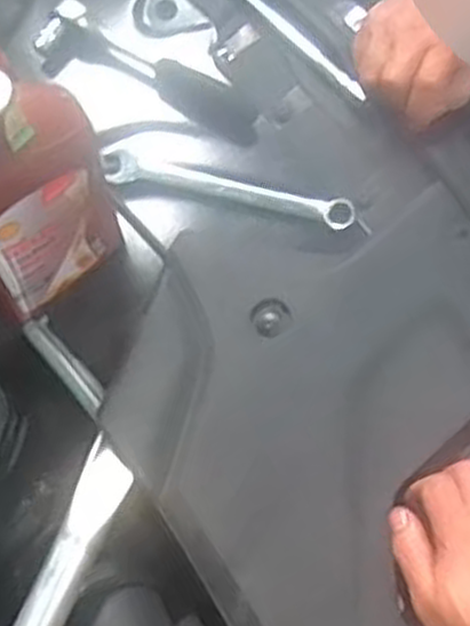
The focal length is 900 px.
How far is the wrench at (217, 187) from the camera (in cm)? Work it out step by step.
Edge pixels: (101, 163), (356, 216)
Actual size across the line of sight ≈ 20.5 cm
Size in the image = √((356 - 101)² + (216 - 163)²) = 260 px
Distance = focal length × actual size / size in the image = 900 × 20.5 / 260 = 71.0 cm
